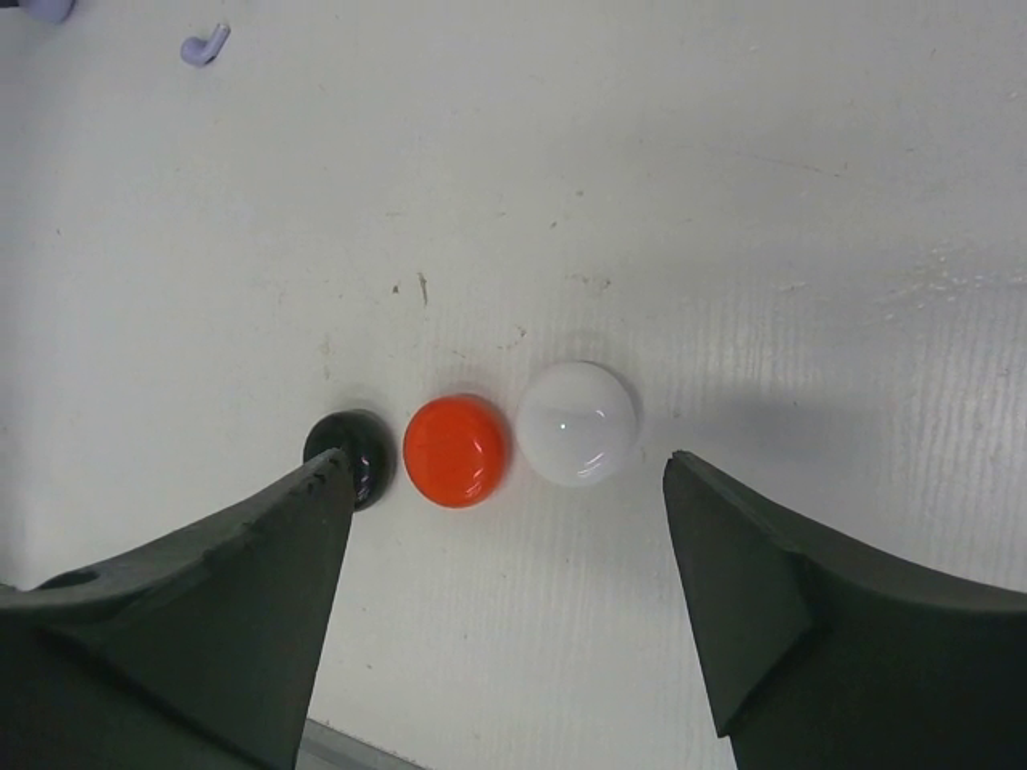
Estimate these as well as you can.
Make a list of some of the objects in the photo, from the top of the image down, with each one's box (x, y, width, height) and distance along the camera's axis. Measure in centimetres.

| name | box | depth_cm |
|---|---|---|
| purple plastic hook | [180, 24, 51, 43] | 35.3 |
| white round button | [515, 363, 122, 123] | 25.3 |
| red round button | [403, 395, 106, 114] | 26.7 |
| black round button | [303, 409, 93, 101] | 29.2 |

